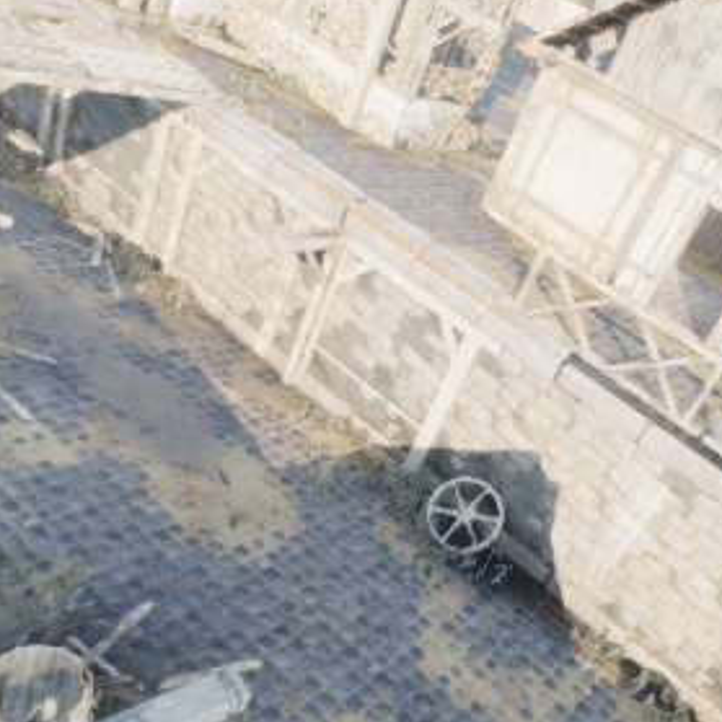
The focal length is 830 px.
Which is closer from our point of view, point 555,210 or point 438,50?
point 555,210

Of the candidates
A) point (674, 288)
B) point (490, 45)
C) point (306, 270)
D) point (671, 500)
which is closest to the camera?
point (671, 500)

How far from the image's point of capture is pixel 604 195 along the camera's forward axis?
1426 cm

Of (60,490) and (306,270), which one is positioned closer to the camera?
(60,490)

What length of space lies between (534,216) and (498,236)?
2.94 ft

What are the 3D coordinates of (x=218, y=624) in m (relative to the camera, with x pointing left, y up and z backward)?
(1.61, -3.13, -9.86)

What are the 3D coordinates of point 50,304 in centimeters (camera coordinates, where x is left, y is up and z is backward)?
(497, 89, -1429)

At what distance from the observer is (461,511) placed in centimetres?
1246

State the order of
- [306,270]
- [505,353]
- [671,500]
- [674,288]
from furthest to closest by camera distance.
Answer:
[674,288] > [306,270] > [505,353] > [671,500]

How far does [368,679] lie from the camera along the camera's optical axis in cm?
986

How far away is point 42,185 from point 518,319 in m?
10.7

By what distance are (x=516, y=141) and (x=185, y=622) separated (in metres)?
10.2

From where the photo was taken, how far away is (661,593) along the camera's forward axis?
438 inches

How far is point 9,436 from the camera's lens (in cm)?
1140

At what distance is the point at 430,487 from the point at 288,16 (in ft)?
35.5

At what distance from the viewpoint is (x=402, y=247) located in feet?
42.0

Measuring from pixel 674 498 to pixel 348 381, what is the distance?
5730 mm

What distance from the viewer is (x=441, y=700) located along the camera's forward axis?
9.93 metres

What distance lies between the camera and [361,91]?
55.0 ft

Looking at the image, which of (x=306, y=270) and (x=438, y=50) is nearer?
(x=306, y=270)

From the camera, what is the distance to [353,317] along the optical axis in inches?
541

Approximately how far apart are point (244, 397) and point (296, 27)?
28.4ft

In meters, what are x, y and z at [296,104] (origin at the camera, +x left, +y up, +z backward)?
(1.18, 5.12, -17.19)
